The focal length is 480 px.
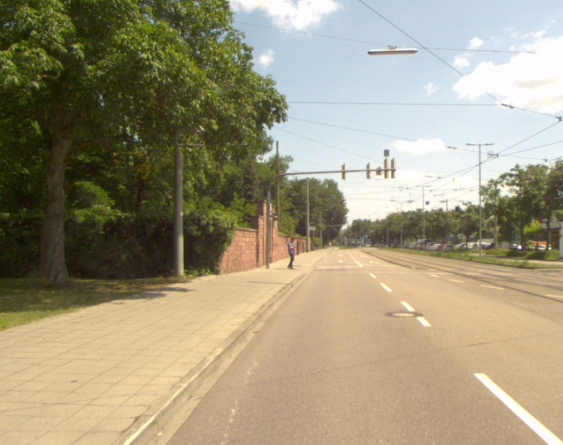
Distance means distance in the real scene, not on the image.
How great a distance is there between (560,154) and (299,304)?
156ft

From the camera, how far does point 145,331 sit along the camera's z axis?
8.55 metres

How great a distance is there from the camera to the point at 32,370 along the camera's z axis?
6144mm

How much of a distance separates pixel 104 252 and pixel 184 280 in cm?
307

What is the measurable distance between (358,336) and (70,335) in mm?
4691

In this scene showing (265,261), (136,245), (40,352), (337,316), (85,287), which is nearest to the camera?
(40,352)

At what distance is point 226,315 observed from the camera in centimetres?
1038

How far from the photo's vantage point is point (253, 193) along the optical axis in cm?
5848

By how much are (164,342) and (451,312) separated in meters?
5.74

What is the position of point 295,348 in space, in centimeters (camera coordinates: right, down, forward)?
(26, 200, 759)

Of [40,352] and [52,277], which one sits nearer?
[40,352]

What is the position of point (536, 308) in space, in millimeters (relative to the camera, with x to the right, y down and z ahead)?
(5712, 1904, 10103)

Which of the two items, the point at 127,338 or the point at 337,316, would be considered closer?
the point at 127,338

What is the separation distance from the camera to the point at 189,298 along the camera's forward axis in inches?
513

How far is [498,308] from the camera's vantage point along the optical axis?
10.1 meters

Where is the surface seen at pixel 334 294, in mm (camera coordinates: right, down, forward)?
(1761, 2263, 14972)

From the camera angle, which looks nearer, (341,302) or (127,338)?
(127,338)

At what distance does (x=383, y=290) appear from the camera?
46.1 ft

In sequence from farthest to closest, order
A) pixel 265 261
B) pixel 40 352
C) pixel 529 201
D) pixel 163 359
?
1. pixel 529 201
2. pixel 265 261
3. pixel 40 352
4. pixel 163 359

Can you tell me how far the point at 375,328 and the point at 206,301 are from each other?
5.53 meters

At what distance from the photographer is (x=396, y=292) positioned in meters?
13.4

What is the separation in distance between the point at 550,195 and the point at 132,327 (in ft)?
171

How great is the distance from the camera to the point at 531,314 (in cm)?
932
